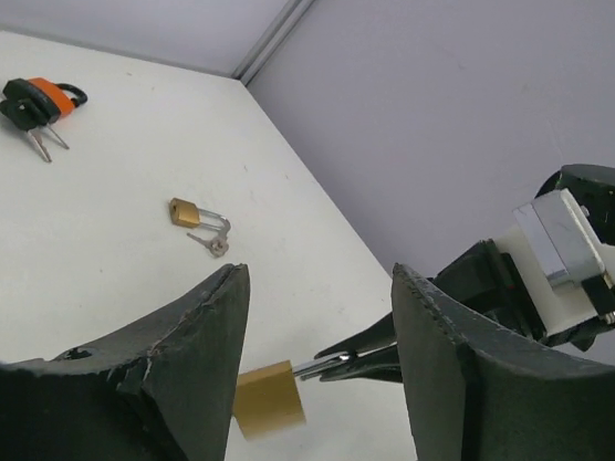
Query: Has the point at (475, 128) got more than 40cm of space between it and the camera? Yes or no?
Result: Yes.
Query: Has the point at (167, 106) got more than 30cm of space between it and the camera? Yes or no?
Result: Yes.
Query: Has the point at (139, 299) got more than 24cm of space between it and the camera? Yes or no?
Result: Yes.
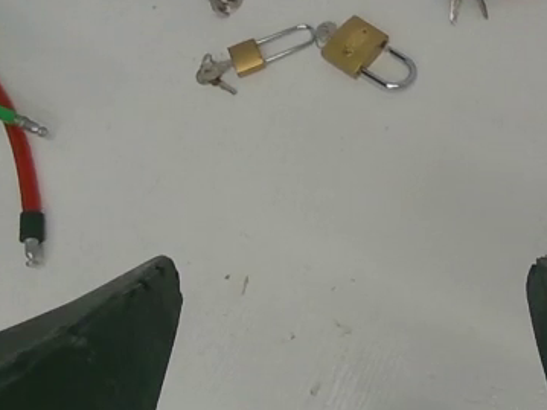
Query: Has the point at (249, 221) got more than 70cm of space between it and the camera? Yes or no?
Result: No.
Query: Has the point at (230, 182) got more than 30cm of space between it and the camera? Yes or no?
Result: Yes.
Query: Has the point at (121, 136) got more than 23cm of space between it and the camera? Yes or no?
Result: Yes.
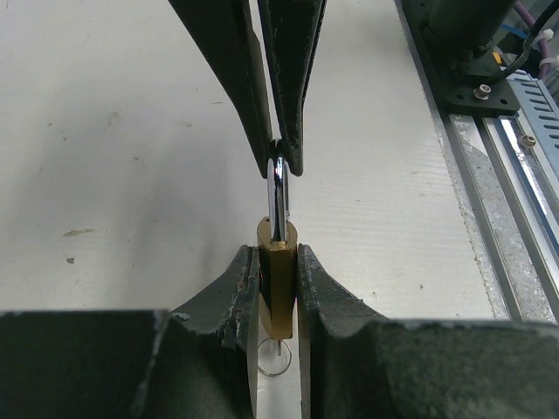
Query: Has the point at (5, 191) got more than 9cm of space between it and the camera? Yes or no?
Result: Yes.
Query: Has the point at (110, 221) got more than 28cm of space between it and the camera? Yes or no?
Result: No.
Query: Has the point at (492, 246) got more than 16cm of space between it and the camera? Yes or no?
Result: Yes.
